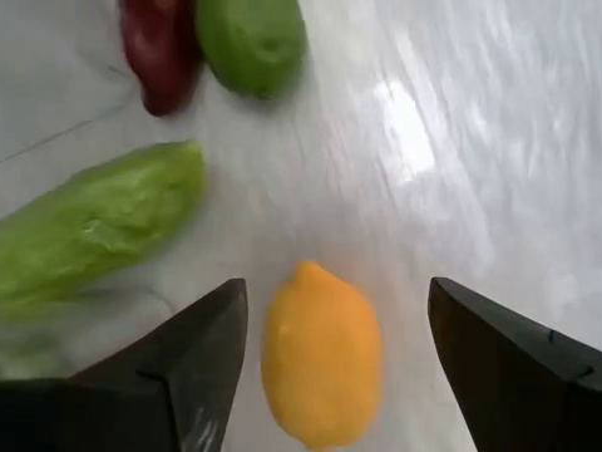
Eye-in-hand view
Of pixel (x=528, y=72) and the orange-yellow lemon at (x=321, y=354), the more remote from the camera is pixel (x=528, y=72).
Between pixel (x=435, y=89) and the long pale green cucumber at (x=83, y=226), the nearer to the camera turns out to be the long pale green cucumber at (x=83, y=226).
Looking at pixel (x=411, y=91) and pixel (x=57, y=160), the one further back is pixel (x=57, y=160).
